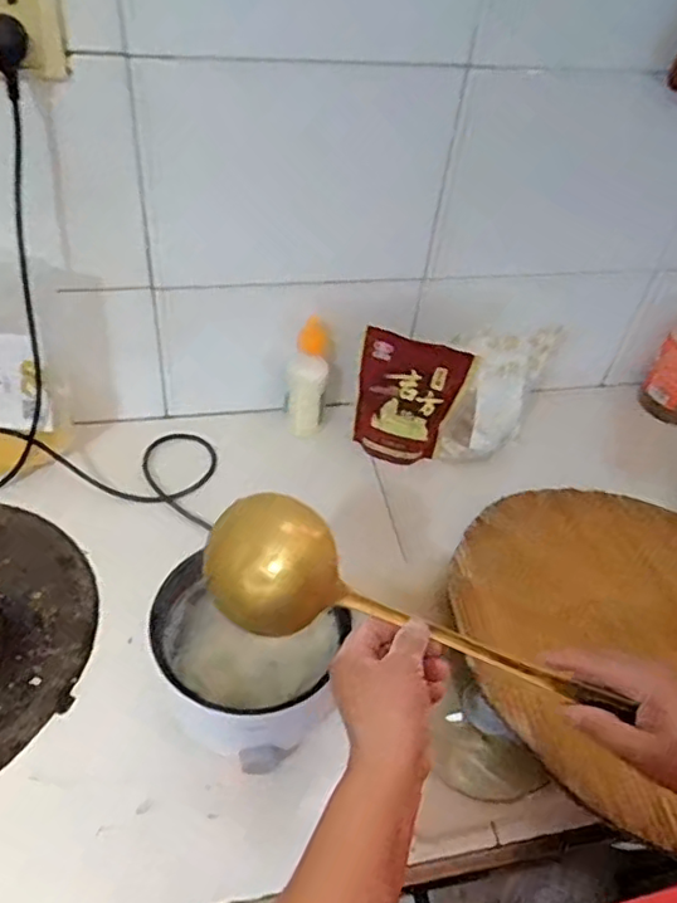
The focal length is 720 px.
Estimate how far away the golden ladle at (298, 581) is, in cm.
52.2
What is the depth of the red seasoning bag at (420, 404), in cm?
88.5
